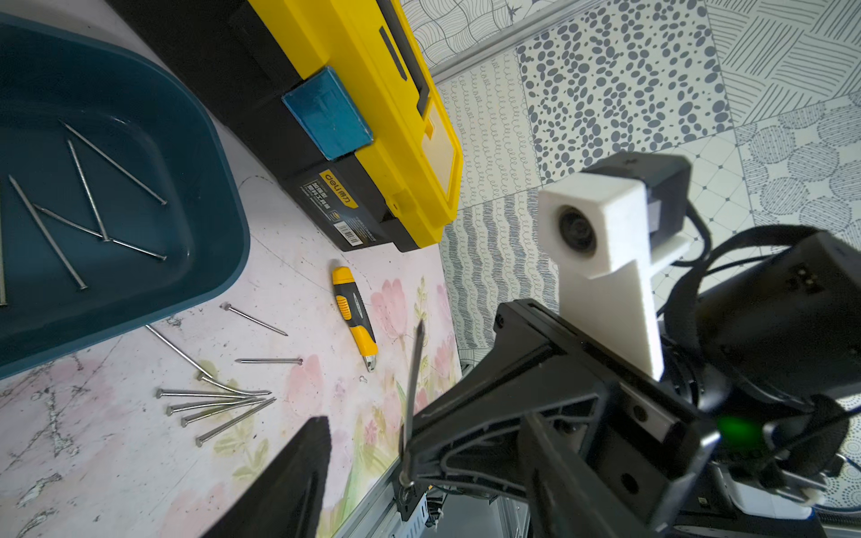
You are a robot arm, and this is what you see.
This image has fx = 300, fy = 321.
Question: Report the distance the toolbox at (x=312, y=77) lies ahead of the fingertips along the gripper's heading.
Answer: Estimated 22.0 centimetres.

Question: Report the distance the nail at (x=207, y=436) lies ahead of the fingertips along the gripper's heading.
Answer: Estimated 10.6 centimetres.

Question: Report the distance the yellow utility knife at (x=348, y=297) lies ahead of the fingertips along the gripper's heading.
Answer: Estimated 28.5 centimetres.

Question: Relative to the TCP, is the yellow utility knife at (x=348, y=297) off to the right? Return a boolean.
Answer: false

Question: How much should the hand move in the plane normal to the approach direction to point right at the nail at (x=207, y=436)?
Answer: To line the gripper up with the nail at (x=207, y=436) in its own frame, it should move 18.7 centimetres to the left and 15.4 centimetres down.

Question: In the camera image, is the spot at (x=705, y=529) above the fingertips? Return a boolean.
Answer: False.

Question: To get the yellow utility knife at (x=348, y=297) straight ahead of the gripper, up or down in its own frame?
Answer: Shift down.

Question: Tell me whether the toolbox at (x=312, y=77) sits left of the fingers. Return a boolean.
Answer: true

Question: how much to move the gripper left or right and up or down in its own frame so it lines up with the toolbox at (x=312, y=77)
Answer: The gripper should go 9.1 centimetres to the left and 10.3 centimetres up.

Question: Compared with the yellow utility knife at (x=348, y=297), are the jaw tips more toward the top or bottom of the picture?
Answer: The jaw tips are closer to the bottom edge than the yellow utility knife at (x=348, y=297).

